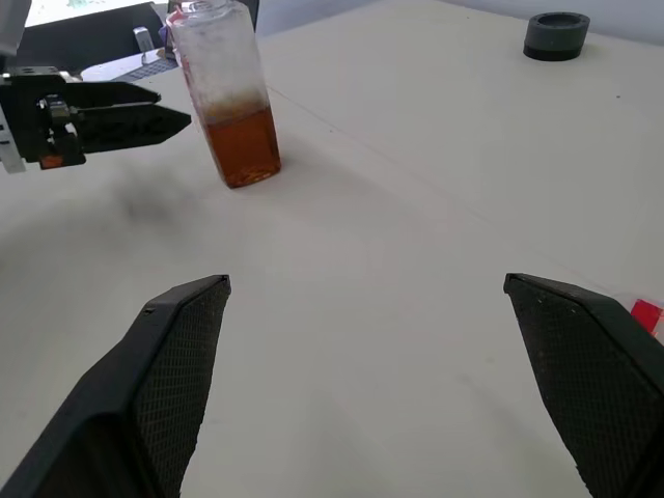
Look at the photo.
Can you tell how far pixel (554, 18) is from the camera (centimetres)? ~48.4cm
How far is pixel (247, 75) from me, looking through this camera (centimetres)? ~30.1cm
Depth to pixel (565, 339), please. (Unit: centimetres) ~7.8cm
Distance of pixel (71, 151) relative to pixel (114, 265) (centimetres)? ~8.4cm
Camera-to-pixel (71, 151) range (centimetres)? ~26.6cm
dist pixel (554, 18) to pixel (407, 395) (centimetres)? ~50.7cm
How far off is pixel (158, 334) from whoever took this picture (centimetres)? ~6.7cm
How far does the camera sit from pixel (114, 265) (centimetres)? ~30.1cm
